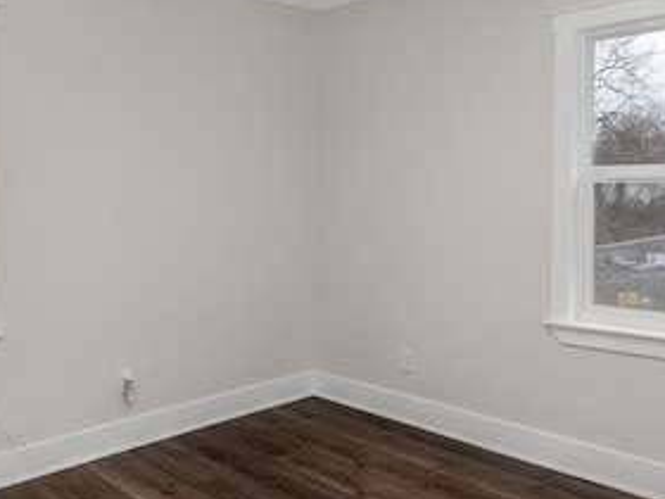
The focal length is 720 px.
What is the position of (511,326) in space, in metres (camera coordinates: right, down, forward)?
(0.88, 0.37, 3.55)

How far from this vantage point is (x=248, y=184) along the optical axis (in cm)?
417

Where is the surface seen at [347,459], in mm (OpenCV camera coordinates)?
(78, 1001, 3574)

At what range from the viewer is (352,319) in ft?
14.4

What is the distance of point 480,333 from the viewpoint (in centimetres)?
369

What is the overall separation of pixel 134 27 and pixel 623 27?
93.1 inches

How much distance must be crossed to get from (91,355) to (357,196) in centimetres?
172

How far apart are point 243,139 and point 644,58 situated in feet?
7.14

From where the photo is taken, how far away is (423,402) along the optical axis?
399 cm

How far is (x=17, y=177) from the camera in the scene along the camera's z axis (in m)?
3.25

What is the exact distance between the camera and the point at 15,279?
10.8ft

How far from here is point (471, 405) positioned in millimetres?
3770

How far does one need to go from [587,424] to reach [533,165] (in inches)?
47.6

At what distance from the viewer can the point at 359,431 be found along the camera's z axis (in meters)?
3.96

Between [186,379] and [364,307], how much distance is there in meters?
1.09

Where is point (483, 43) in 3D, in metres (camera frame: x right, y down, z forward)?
(0.77, -1.05, 3.54)

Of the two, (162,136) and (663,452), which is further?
(162,136)

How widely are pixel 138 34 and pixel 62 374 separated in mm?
1706

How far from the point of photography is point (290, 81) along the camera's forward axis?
14.2ft

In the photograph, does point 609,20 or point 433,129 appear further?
point 433,129

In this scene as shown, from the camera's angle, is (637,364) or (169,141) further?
(169,141)
